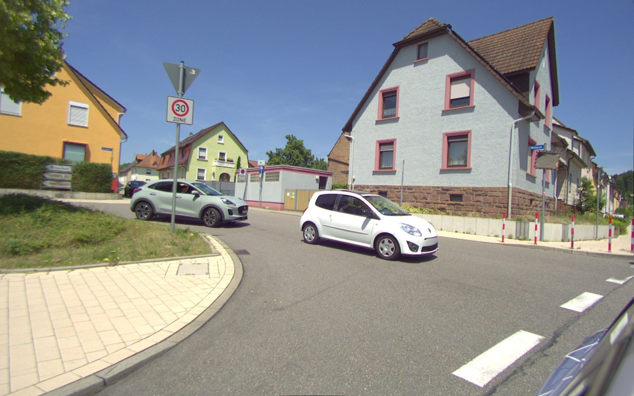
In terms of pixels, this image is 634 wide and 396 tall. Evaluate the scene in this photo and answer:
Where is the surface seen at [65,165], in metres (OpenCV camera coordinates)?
(-14.27, -1.57, 18.89)

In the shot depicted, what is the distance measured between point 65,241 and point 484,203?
586 inches

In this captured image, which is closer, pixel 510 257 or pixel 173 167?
pixel 510 257

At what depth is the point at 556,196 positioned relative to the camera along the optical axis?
778 inches

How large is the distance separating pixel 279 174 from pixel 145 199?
13.9 metres

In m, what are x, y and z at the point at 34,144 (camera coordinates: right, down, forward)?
(-18.26, -3.13, 21.52)

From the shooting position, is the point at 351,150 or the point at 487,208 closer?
the point at 487,208

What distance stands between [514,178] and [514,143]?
1417 millimetres

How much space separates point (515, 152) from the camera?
13.8 metres

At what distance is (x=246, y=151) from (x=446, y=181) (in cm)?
3831

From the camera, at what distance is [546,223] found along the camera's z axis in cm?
1117

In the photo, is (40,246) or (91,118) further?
(91,118)

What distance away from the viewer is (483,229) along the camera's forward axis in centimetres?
1371

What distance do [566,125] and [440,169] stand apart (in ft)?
51.2

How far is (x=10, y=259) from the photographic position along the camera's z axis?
513 centimetres

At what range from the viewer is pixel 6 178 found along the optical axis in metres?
17.2

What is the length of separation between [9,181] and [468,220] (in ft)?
75.4

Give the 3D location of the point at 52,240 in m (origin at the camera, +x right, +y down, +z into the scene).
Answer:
(-4.82, 0.82, 6.07)

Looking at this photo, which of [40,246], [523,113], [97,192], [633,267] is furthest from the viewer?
[97,192]

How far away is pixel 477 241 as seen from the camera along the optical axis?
11.5 m

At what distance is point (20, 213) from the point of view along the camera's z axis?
23.5 feet

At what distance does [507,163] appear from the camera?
46.0ft

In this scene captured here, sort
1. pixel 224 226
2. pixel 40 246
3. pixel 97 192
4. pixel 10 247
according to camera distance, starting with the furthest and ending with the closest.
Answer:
1. pixel 97 192
2. pixel 224 226
3. pixel 40 246
4. pixel 10 247
